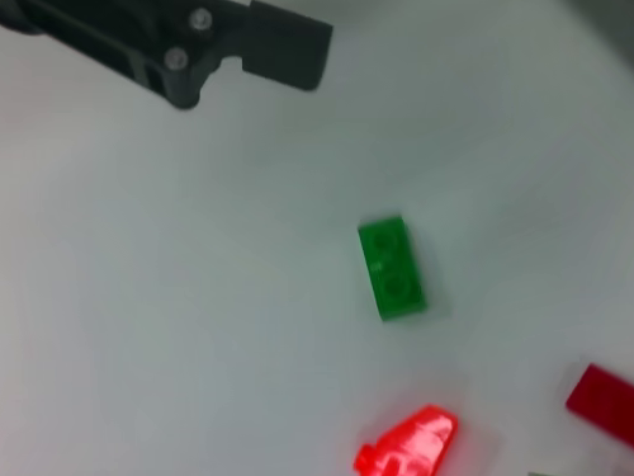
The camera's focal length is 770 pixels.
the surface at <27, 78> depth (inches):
12
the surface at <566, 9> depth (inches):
11
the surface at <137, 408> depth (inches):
10
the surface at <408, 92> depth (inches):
11
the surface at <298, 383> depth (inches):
10
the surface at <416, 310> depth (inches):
10
